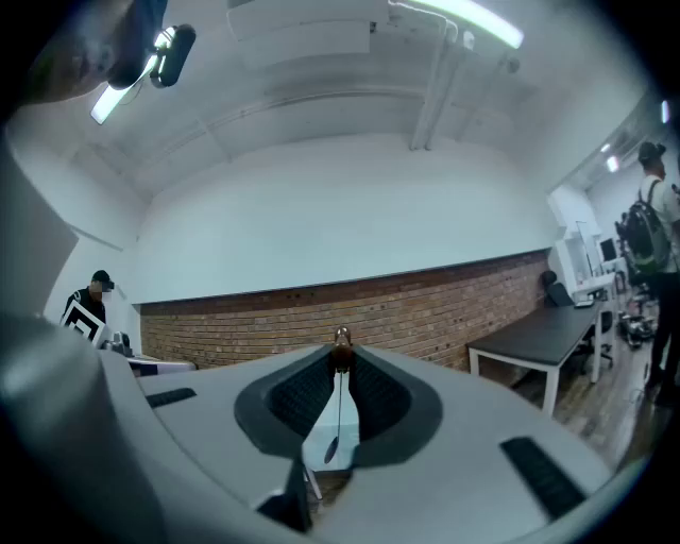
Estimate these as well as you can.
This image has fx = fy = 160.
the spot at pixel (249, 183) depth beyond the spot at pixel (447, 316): 27cm
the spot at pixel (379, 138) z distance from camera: 147cm
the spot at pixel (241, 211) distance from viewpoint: 130cm
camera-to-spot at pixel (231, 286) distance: 113cm
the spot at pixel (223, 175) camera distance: 146cm
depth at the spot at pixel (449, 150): 142cm
